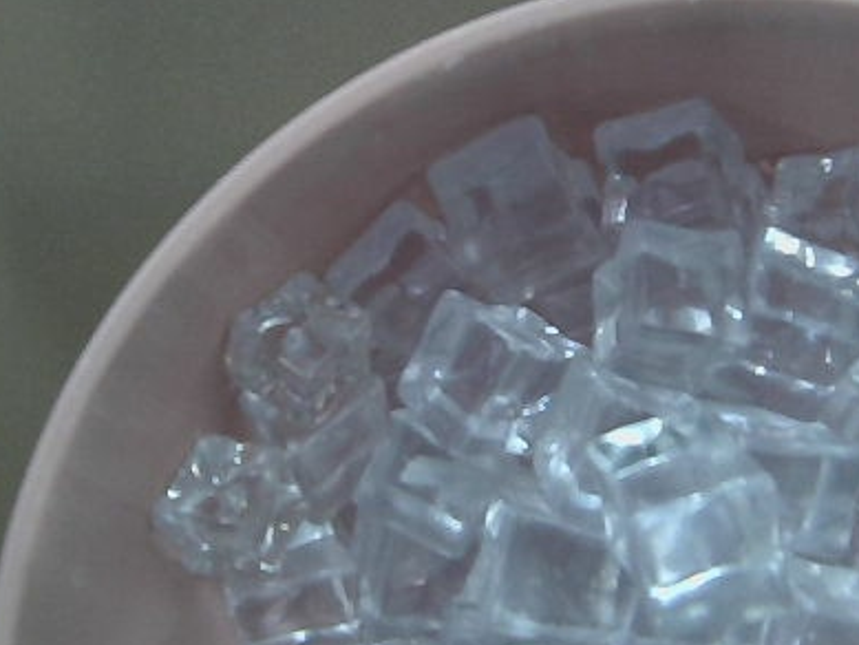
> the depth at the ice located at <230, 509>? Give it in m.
Approximately 0.181m.
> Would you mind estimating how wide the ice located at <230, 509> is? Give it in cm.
Approximately 2.3cm.
